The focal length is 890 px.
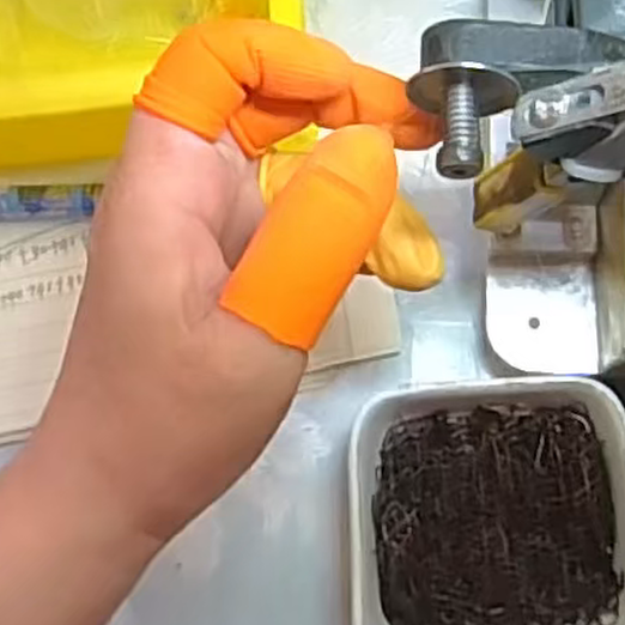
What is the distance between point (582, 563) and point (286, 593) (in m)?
0.088

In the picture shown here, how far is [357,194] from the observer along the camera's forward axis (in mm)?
174

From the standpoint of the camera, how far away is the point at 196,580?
0.293 m

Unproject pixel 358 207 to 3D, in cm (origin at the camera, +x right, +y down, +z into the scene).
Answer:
(0.9, -2.1, 17.4)

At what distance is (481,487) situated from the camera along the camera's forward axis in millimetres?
263

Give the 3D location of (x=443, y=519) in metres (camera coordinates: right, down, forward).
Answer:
(0.038, 0.056, 0.263)

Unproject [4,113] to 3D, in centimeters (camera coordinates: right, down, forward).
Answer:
(-8.6, -5.7, 25.6)

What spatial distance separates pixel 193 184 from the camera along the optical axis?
18.3 cm

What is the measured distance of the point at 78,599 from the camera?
8.06 inches

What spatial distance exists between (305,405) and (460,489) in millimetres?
59

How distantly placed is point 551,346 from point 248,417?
12.7 cm

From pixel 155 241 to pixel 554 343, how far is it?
141 millimetres

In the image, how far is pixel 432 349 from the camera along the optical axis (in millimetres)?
298

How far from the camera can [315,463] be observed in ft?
0.961

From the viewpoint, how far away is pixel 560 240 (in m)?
0.271

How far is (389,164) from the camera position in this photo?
0.574 ft
